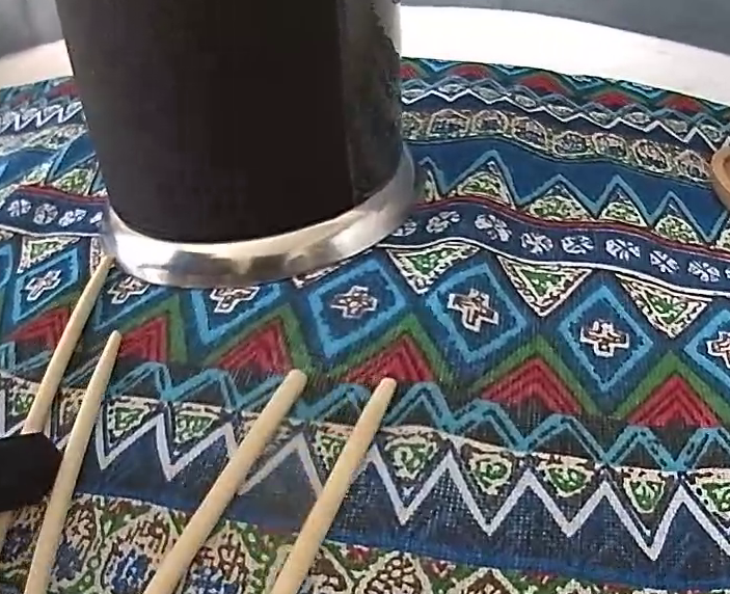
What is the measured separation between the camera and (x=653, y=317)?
17.6cm

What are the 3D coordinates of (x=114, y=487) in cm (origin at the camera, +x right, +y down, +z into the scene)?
(-6.0, 4.2, 13.8)

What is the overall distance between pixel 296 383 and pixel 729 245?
0.530 feet

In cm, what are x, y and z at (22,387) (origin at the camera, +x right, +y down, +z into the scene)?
(-10.1, 2.1, 16.8)

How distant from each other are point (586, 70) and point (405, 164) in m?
0.26

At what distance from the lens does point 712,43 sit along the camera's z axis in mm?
371

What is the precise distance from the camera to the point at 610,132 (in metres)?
0.27

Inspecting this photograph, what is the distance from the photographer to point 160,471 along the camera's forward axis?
141 mm

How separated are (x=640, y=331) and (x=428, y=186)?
97 millimetres

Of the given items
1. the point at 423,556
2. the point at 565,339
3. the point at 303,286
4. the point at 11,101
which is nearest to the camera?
the point at 423,556

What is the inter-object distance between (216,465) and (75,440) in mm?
41

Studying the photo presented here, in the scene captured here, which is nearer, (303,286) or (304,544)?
(304,544)

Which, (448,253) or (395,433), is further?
(448,253)

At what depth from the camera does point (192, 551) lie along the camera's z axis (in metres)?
0.12

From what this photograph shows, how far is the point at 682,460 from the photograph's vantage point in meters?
0.14

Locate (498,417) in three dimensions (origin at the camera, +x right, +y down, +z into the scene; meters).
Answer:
(0.032, 0.028, 0.149)

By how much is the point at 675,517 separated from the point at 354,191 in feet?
0.44

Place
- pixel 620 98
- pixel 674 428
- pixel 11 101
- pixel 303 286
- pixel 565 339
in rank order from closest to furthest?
pixel 674 428 < pixel 565 339 < pixel 303 286 < pixel 620 98 < pixel 11 101

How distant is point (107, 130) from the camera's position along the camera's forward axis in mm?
181

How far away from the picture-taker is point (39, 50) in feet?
1.71

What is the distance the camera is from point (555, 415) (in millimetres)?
149

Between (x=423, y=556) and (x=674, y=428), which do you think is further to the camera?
(x=674, y=428)

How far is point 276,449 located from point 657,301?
0.12 m
